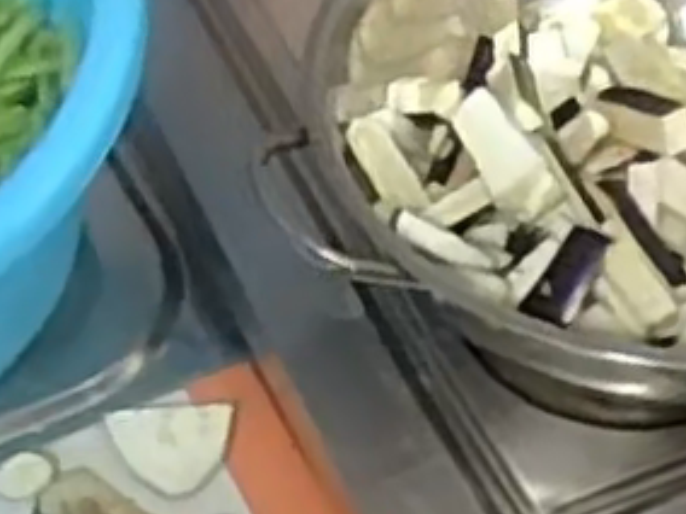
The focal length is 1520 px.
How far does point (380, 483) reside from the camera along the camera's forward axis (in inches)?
24.12

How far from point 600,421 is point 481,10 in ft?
0.889

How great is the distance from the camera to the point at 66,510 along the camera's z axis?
27.33 inches

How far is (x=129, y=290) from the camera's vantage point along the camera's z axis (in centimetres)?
81.8

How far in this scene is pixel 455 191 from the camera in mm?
678

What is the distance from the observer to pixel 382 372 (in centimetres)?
65.9

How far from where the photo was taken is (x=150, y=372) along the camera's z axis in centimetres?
75.3

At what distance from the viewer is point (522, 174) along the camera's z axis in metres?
0.657

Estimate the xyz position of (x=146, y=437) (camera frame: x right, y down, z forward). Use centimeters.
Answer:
(-9.3, 8.6, 71.8)

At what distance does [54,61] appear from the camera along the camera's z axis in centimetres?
75.5

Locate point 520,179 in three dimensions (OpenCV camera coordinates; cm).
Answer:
(7.7, -3.3, 65.8)

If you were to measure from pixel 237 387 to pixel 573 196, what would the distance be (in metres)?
0.198

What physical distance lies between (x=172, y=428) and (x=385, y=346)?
0.119 meters

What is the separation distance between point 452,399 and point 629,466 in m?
0.082

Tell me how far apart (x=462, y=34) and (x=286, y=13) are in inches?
4.08

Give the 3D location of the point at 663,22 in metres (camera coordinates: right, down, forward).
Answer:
(0.164, -0.120, 0.778)

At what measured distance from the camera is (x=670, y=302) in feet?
2.059
